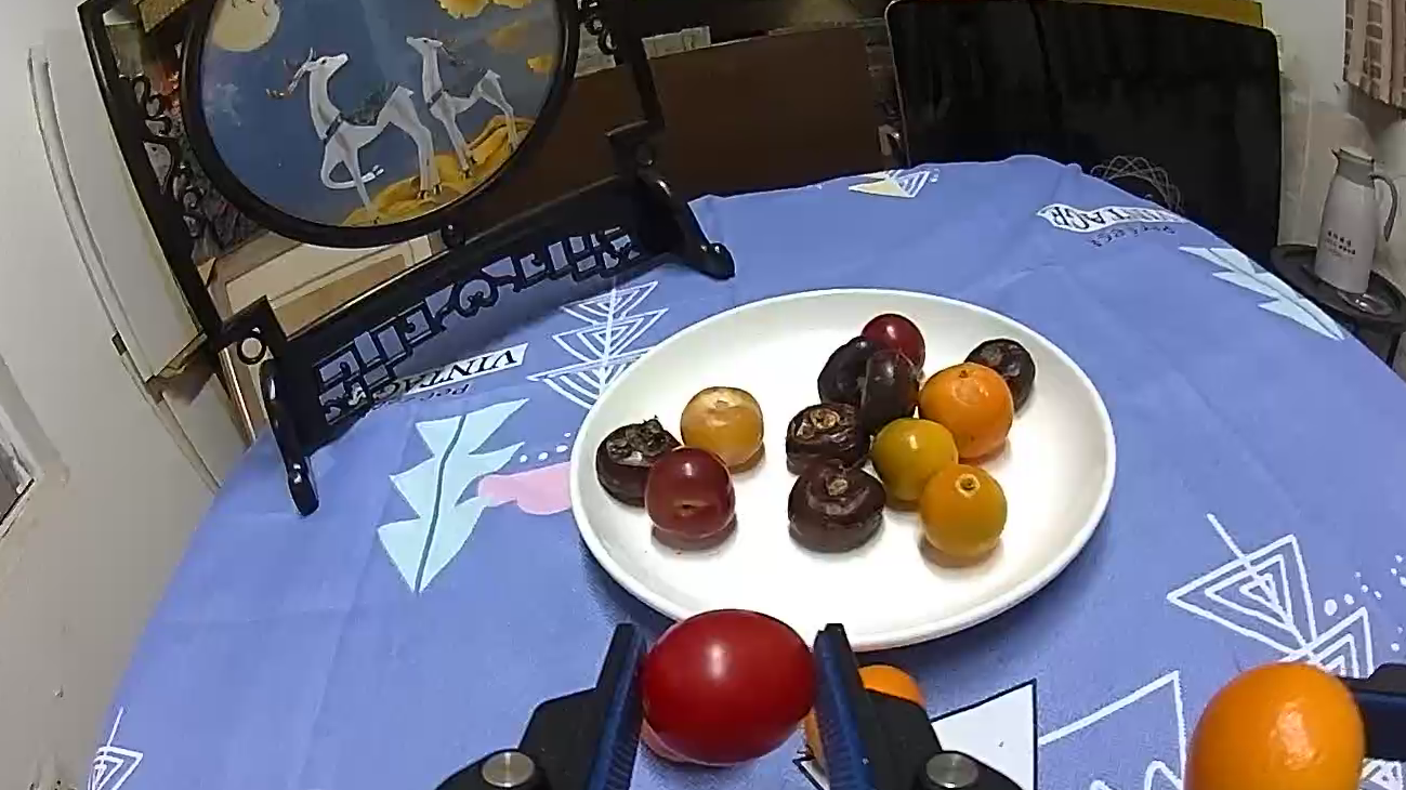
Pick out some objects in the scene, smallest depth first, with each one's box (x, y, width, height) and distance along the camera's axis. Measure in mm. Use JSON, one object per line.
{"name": "dark brown dried fruit", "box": [787, 461, 98, 91], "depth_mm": 270}
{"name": "white plate", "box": [570, 289, 546, 361], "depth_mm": 281}
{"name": "dark brown dried fruit", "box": [857, 348, 63, 86], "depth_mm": 290}
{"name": "dark brown dried fruit", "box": [594, 418, 85, 88], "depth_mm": 304}
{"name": "dark brown dried fruit", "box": [785, 403, 85, 71], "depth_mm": 304}
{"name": "dark brown dried fruit", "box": [967, 339, 69, 72], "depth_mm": 317}
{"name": "dark brown dried fruit", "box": [817, 337, 63, 70], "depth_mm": 328}

